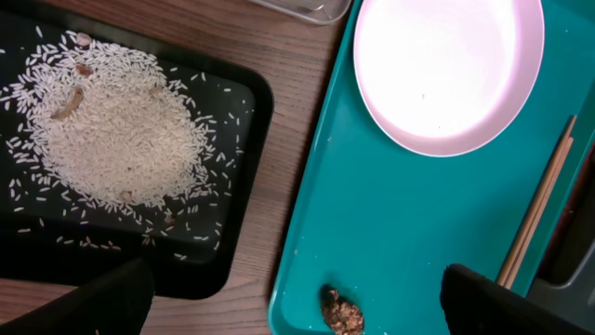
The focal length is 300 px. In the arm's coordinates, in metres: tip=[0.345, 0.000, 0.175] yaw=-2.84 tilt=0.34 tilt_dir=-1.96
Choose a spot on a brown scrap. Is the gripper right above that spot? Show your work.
Brown scrap: pixel (341, 313)
Spot straight below the gripper: (255, 173)
Offset right in the image ≈ 0.080 m
Offset up in the image ≈ -0.141 m
Image right, in the arm's axes = (cos(yaw), sin(yaw)) = (cos(-2.84), sin(-2.84)) = (-0.955, -0.297)
Image up, in the arm's axes = (-sin(yaw), cos(yaw)) = (0.297, -0.955)
Move = offset right * image right + offset up * image up = 0.080 * (-0.955, -0.297) + (-0.141) * (0.297, -0.955) = (-0.118, 0.111) m
New position = tip + move = (0.345, 0.000) + (-0.118, 0.111) = (0.227, 0.111) m
Distance to move = sqrt((-0.118)^2 + 0.111^2) = 0.162 m
Lined up (within 0.02 m)? 0.162 >= 0.02, so no
